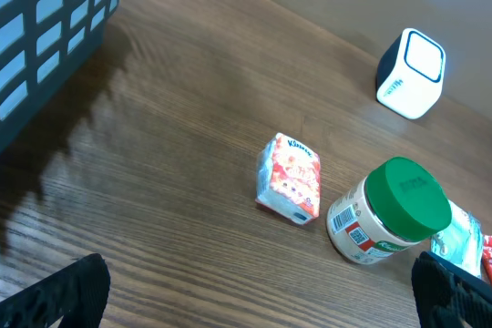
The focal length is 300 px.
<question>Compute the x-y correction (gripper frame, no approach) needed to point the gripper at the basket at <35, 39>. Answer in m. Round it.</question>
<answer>Shift 0.13 metres left and 0.06 metres up.</answer>
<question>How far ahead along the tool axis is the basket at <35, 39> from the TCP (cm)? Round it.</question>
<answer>Close to 11 centimetres.</answer>
